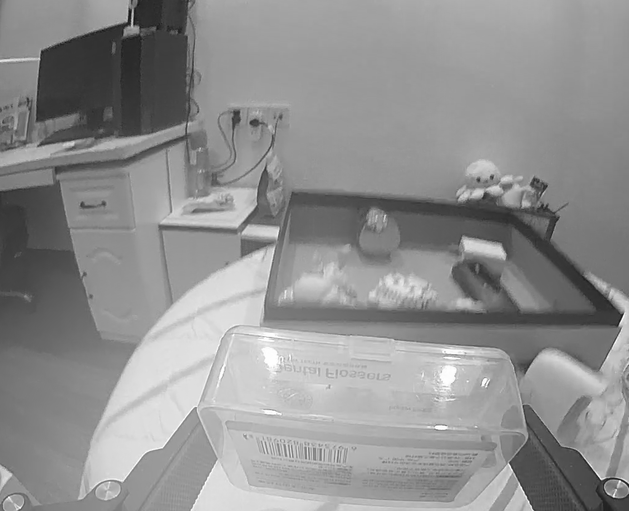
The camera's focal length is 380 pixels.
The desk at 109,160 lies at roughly 99.2 cm from the camera.
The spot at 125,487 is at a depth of 6.7 cm.
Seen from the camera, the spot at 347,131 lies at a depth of 140.5 cm.
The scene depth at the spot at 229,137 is 146.4 cm.
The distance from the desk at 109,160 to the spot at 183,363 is 98.3 cm.
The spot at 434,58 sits 123.3 cm from the camera.
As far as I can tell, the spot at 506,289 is 33.0 cm from the camera.
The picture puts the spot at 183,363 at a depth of 24.6 cm.
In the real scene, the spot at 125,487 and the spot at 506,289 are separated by 35.0 cm, point to point.
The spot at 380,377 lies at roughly 9.2 cm from the camera.
